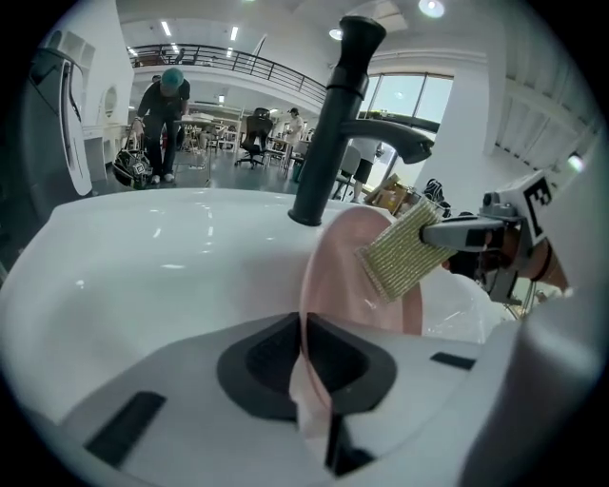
[request] Which object has the greater depth, the spot at (389, 204) or the spot at (193, 183)?
[reply] spot at (389, 204)
[request] Tell me the distance from the camera to the spot at (374, 200). Report lengths in m.
[reply] 3.20
[request] How far apart are the spot at (270, 175) and the spot at (374, 200) in real space, point to point (m)?
[reply] 2.45
[request] Does the spot at (397, 214) appear closer to the camera than the spot at (218, 166) in this picture?
[reply] Nope.
[request] Which sits closer to the camera, the spot at (218, 177) or the spot at (270, 175), in this frame?
[reply] spot at (218, 177)
[request] Please compute the straight-line distance between the spot at (389, 204) and the spot at (218, 177). Report lengths in m.
[reply] 3.23
[request] The spot at (193, 183) from the spot at (397, 214), distance (m)?
[reply] 3.71
